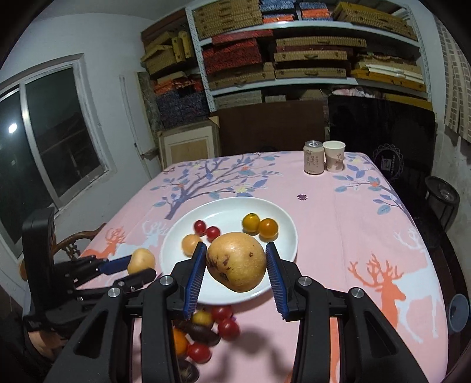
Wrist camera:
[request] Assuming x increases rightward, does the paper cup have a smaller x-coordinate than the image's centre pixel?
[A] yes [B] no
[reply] B
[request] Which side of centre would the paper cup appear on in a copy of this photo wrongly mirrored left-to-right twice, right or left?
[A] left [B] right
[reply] B
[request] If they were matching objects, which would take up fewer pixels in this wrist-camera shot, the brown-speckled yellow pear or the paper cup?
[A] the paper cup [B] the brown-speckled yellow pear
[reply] A
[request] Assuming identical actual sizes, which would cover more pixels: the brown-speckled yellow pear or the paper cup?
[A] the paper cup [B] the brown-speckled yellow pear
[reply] B
